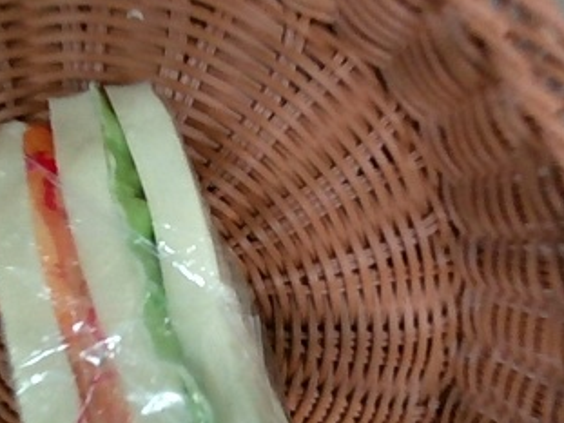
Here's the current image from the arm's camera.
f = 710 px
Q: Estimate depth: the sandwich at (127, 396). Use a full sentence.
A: The sandwich at (127, 396) appears at a camera distance of 5.6 in.
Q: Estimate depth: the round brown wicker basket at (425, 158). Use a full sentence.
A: The round brown wicker basket at (425, 158) appears at a camera distance of 7.8 in.
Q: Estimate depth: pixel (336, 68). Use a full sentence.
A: Pixel (336, 68) appears at a camera distance of 7.6 in.
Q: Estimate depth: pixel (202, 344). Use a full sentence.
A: Pixel (202, 344) appears at a camera distance of 5.9 in.
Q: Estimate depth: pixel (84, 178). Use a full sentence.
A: Pixel (84, 178) appears at a camera distance of 6.5 in.
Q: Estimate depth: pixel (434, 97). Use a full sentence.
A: Pixel (434, 97) appears at a camera distance of 7.1 in.
